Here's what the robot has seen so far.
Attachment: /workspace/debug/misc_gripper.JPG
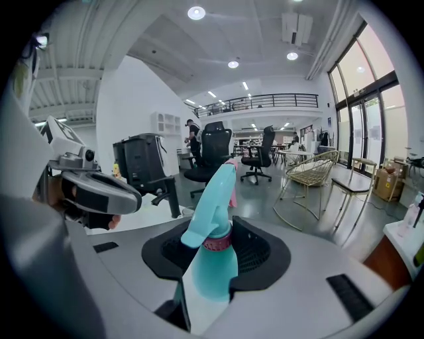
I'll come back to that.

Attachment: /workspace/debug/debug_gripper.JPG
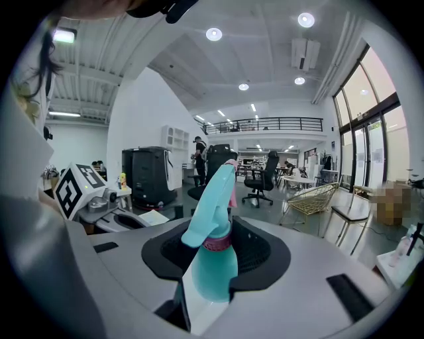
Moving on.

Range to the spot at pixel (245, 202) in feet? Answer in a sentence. I'd estimate 6.4 ft.
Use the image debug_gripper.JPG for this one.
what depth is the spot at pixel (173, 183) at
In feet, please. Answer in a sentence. The camera is 5.9 ft from the spot at pixel (173, 183).
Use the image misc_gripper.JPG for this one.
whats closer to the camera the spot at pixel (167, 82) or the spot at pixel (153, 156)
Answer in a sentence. It's the spot at pixel (153, 156).
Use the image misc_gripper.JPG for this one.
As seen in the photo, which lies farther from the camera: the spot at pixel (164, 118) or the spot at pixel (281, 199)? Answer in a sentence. The more distant is the spot at pixel (164, 118).
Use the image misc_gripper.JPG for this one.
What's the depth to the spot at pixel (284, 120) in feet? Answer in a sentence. The camera is 15.1 ft from the spot at pixel (284, 120).
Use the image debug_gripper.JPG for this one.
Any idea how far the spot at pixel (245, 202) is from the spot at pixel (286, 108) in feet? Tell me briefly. Estimated: 18.3 ft.
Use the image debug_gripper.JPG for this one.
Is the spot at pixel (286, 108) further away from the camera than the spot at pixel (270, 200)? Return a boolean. true
